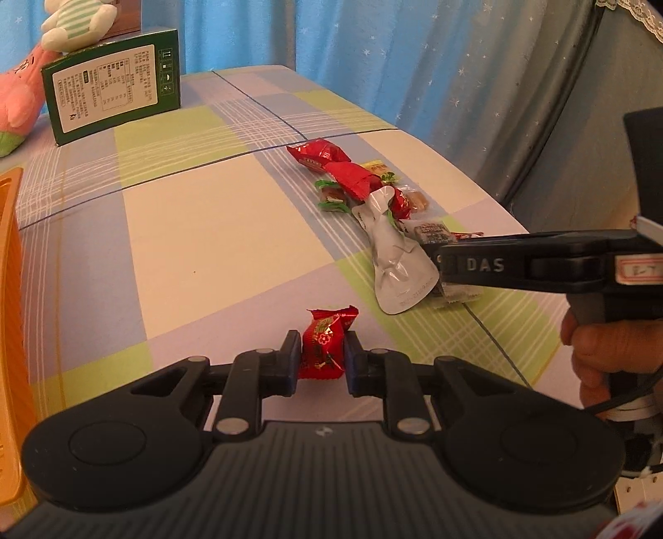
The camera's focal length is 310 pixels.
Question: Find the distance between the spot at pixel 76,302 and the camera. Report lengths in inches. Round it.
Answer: 7 inches.

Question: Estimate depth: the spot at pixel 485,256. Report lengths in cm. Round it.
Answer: 13 centimeters.

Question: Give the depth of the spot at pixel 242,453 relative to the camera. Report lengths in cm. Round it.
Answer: 5 centimeters.

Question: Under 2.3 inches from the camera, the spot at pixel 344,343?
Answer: No.

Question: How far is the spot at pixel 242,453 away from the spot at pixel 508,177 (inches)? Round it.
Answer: 54 inches.

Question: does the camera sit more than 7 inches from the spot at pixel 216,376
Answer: No.

